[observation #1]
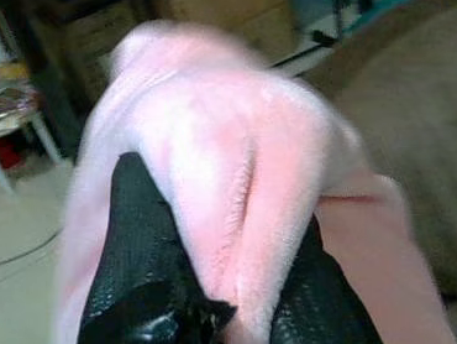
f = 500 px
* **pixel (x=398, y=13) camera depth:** 0.58 m
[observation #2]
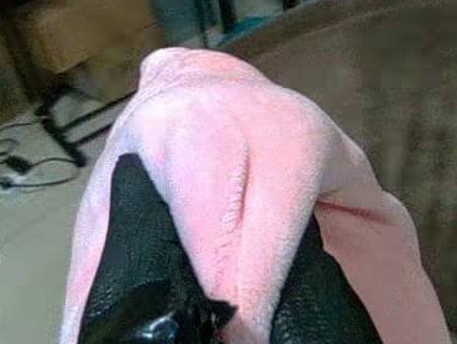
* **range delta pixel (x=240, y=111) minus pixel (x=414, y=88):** -0.46 m
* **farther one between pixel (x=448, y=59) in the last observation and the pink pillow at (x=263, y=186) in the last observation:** pixel (x=448, y=59) in the last observation
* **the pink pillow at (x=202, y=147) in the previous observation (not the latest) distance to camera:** 0.07 m
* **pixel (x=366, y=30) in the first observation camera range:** 0.59 m
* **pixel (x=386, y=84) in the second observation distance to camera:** 0.54 m
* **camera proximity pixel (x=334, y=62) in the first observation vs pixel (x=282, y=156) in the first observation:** pixel (x=282, y=156) in the first observation
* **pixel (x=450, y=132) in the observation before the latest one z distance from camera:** 0.54 m
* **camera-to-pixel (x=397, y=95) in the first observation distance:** 0.54 m
